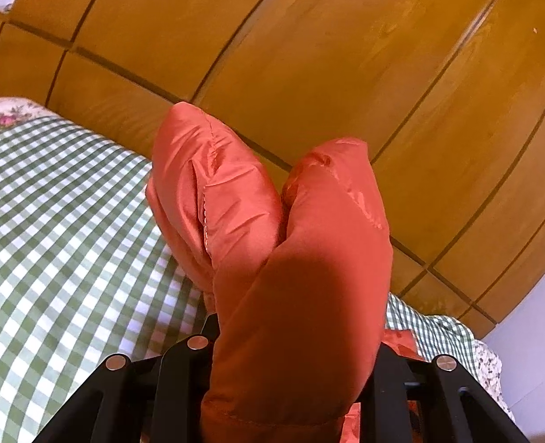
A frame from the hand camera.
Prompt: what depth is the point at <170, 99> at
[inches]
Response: 19.4 in

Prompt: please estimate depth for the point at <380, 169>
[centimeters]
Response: 57.3 cm

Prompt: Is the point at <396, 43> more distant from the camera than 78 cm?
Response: No

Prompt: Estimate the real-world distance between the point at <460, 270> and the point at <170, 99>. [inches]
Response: 37.1 in

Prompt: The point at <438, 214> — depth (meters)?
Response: 0.628 m

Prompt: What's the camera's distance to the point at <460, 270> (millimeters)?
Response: 728 mm

